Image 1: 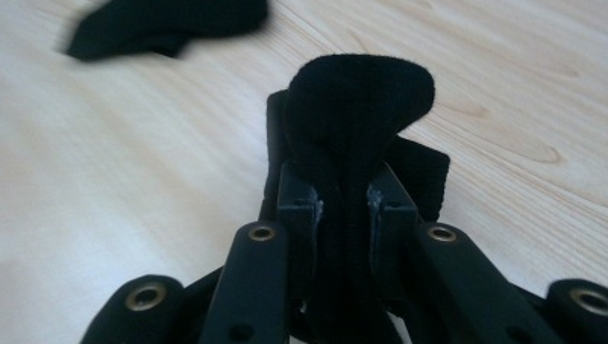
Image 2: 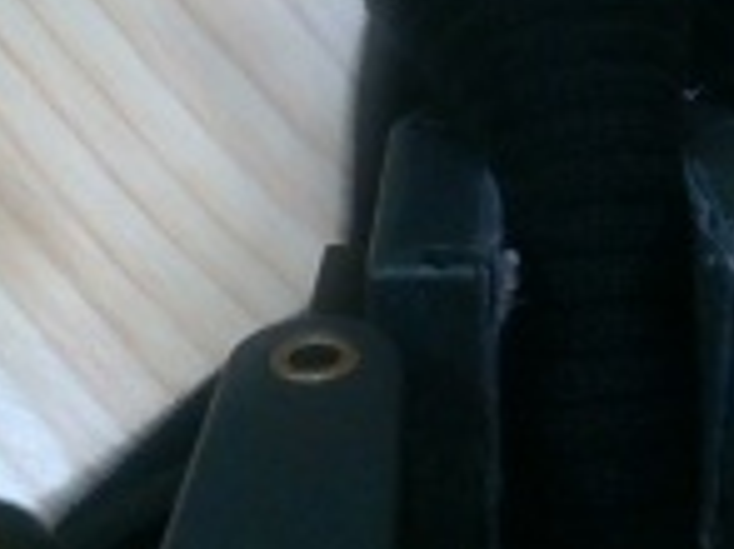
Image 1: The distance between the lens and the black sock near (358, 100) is 9.2 centimeters.
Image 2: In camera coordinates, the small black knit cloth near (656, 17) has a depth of 8.3 centimeters.
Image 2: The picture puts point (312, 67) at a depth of 12.6 centimeters.
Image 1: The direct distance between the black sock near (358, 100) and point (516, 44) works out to 17.4 centimeters.
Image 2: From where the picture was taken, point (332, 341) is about 7.2 centimeters away.
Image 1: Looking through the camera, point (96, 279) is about 14.4 centimeters away.
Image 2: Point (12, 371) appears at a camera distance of 12.0 centimeters.
